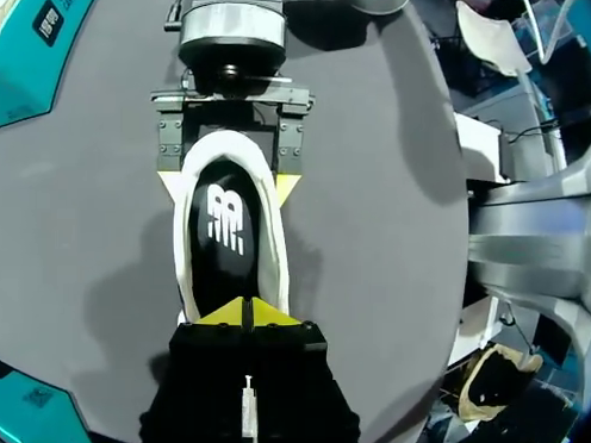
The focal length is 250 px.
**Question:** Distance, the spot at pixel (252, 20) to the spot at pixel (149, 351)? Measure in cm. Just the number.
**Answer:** 31.9

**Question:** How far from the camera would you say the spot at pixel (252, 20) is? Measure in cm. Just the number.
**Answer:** 10.2

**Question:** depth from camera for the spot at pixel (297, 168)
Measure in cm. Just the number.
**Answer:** 20.9

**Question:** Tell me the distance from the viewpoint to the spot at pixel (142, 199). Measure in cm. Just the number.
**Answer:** 22.5

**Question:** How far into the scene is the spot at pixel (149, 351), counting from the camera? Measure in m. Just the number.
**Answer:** 0.224

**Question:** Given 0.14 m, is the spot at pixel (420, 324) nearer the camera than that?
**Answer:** no

